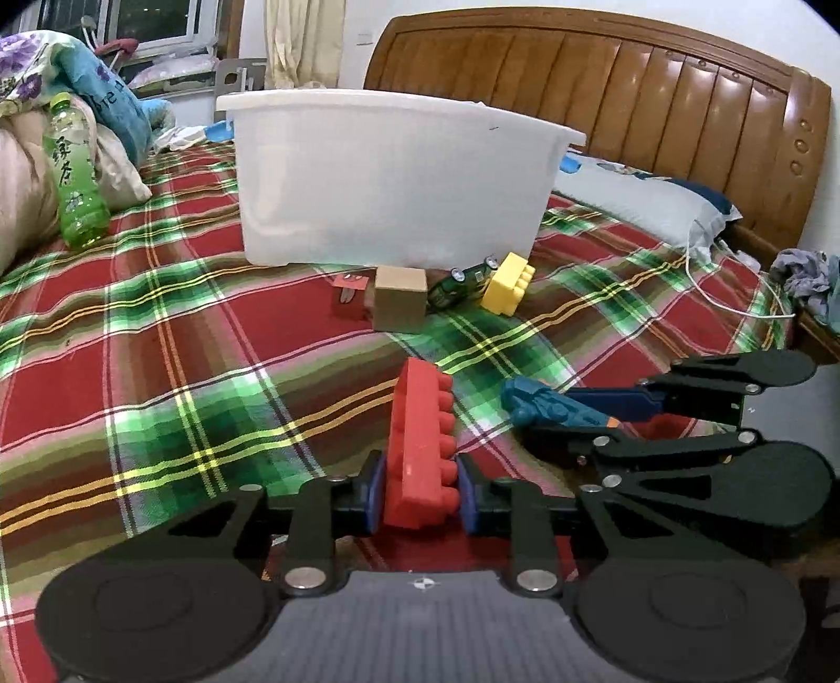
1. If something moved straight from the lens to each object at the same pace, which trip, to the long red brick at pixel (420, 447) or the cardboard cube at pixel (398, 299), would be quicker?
the long red brick
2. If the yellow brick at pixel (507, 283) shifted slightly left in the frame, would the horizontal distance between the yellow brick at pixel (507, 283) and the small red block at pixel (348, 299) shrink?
yes
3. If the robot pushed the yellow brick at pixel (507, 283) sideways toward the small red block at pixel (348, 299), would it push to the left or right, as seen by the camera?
left
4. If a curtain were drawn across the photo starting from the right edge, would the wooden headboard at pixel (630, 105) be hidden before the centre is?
yes
